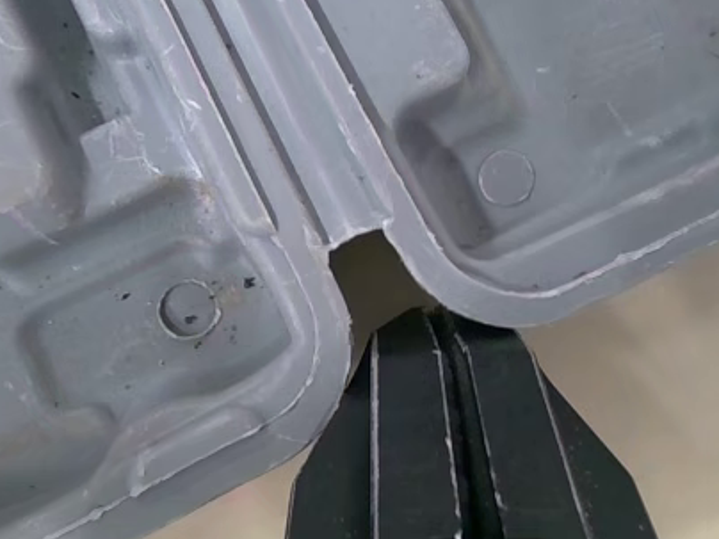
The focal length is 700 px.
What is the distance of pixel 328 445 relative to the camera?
0.068 metres

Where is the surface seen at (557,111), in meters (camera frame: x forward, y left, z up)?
(0.102, -0.029, 0.023)

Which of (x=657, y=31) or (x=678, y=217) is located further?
(x=657, y=31)

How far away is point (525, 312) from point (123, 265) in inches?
2.31

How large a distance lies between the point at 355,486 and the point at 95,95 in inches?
2.73

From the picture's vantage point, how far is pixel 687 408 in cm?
10.9

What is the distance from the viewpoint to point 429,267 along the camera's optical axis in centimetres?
8.2

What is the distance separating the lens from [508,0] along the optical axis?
103 mm

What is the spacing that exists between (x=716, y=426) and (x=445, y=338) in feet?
0.181

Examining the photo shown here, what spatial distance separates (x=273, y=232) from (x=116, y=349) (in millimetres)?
35

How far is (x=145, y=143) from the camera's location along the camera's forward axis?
97 millimetres

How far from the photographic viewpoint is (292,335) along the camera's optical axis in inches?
3.22

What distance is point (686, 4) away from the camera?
0.104 meters

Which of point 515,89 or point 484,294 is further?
point 515,89

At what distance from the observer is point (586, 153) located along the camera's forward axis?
0.328ft

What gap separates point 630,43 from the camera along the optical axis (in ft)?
0.338

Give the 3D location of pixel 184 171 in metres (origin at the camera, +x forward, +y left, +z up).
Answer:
(0.097, 0.024, 0.014)

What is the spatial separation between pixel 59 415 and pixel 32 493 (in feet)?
0.038

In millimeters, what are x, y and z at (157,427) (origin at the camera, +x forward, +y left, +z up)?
(83, 24, -19)

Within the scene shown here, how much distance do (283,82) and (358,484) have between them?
50 millimetres

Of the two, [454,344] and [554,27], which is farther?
[554,27]
